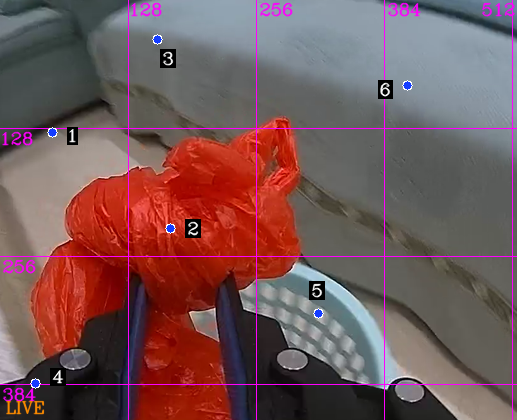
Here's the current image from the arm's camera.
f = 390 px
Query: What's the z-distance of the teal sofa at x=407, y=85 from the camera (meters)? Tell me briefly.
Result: Around 0.488 m.
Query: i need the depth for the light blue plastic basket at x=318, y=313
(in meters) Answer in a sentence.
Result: The camera is 0.371 m from the light blue plastic basket at x=318, y=313.
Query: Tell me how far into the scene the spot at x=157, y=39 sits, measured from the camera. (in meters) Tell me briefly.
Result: 0.797 m.
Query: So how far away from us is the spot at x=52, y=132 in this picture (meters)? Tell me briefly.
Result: Roughly 1.282 m.
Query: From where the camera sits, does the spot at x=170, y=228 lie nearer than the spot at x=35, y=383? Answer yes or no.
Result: No.
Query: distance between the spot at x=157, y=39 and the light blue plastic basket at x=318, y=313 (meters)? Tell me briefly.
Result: 0.704 m
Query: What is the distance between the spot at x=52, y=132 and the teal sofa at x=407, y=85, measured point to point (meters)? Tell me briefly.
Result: Straight line: 1.259 m.
